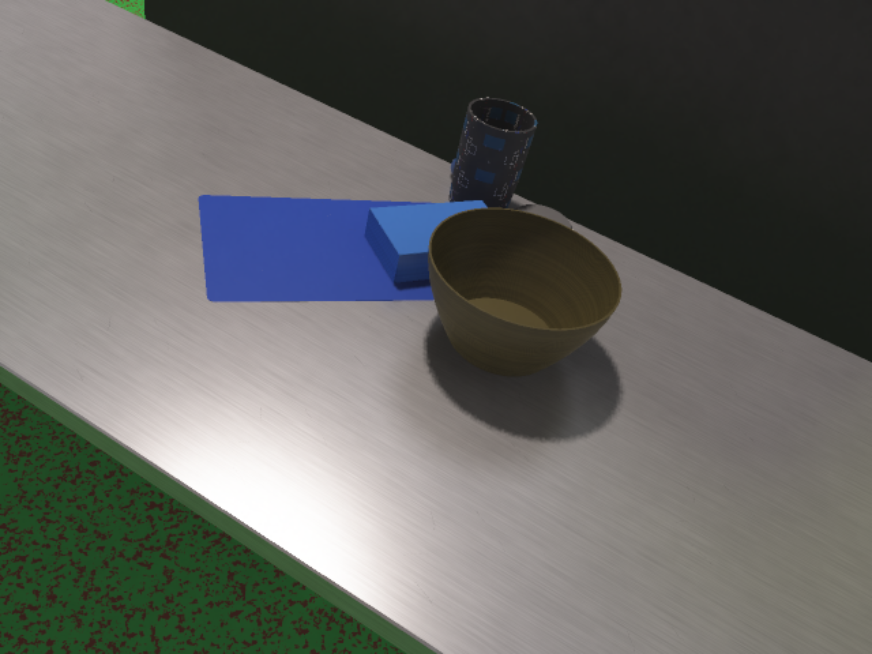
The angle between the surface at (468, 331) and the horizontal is 69 deg.
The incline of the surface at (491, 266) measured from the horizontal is 64 deg.
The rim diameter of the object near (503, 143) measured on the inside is 86mm.
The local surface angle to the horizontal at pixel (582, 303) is 67 deg.
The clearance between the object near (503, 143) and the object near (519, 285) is 135mm.
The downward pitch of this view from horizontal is 39 deg.
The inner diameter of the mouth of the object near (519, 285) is 206mm.
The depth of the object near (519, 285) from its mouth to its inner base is 101mm.
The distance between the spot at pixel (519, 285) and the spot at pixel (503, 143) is 195mm.
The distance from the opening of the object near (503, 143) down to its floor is 134mm.
